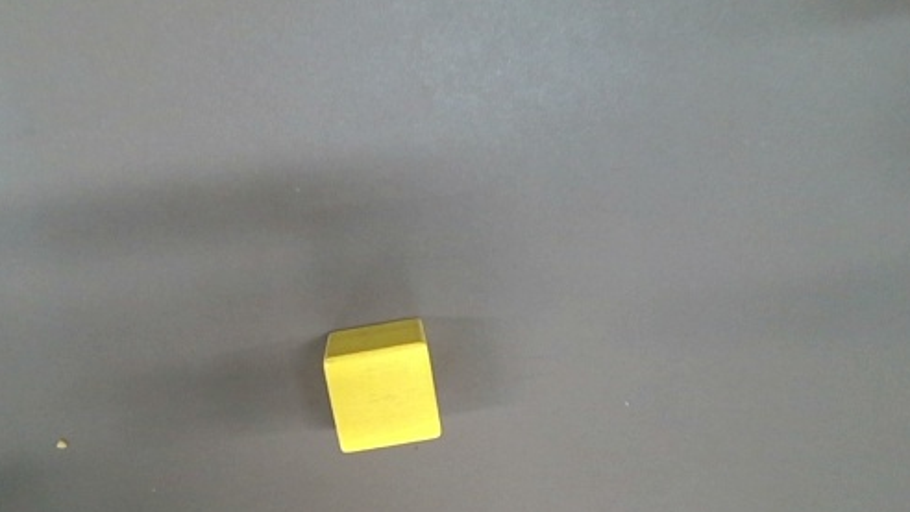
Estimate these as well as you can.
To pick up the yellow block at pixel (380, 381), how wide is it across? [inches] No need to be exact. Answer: 2 inches
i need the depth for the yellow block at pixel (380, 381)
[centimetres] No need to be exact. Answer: 34 centimetres
